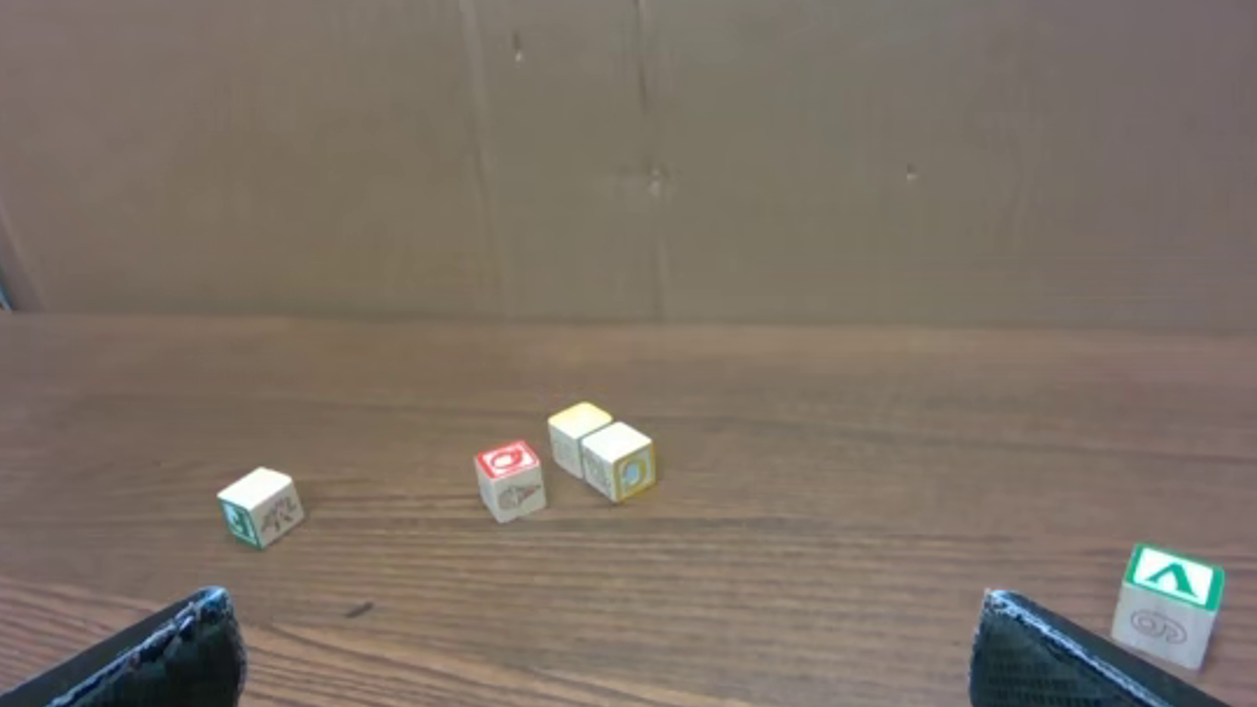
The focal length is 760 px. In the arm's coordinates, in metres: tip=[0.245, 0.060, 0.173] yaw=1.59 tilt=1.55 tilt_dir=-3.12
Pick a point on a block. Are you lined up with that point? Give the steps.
Block: pixel (1171, 582)
Going straight down, the gripper lands: below the image
Offset right in the image ~ 0.207 m
Offset up in the image ~ 0.157 m
Image right, in the arm's axes = (cos(yaw), sin(yaw)) = (cos(1.59), sin(1.59)) = (-0.019, 1.000)
Image up, in the arm's axes = (-sin(yaw), cos(yaw)) = (-1.000, -0.019)
Move = offset right * image right + offset up * image up = 0.207 * (-0.019, 1.000) + 0.157 * (-1.000, -0.019) = (-0.161, 0.204) m
New position = tip + move = (0.245, 0.060) + (-0.161, 0.204) = (0.084, 0.264) m
Length of the move = sqrt((-0.161)**2 + 0.204**2) = 0.260 m
Lined up (within 0.02 m)? 0.260 >= 0.02, so no
